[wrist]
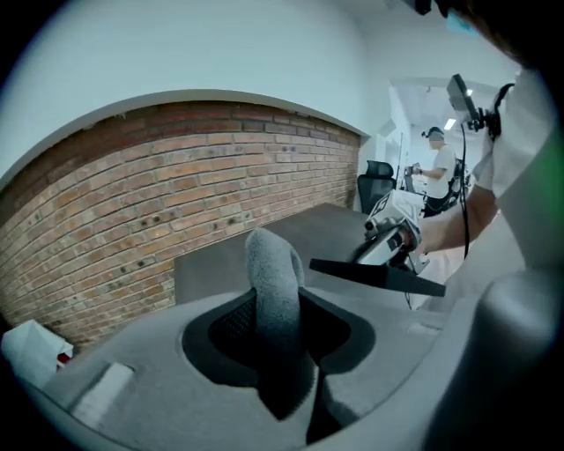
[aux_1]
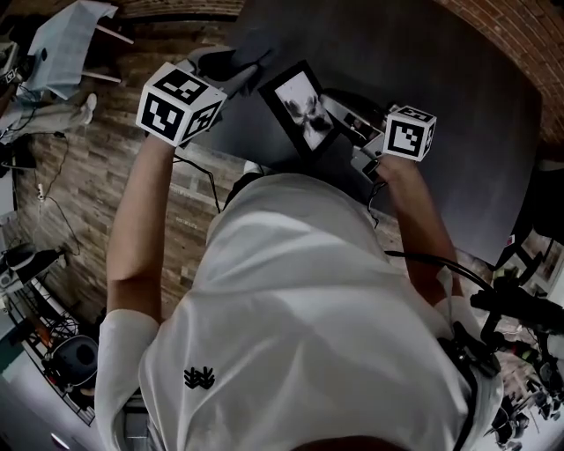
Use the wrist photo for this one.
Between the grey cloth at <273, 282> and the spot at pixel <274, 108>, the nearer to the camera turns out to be the grey cloth at <273, 282>.
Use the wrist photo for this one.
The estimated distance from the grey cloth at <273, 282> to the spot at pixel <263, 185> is 72 centimetres.
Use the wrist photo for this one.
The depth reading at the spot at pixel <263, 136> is 65 centimetres.
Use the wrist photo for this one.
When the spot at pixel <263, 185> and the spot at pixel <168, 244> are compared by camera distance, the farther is the spot at pixel <263, 185>.
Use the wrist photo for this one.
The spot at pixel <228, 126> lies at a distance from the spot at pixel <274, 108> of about 30 centimetres.
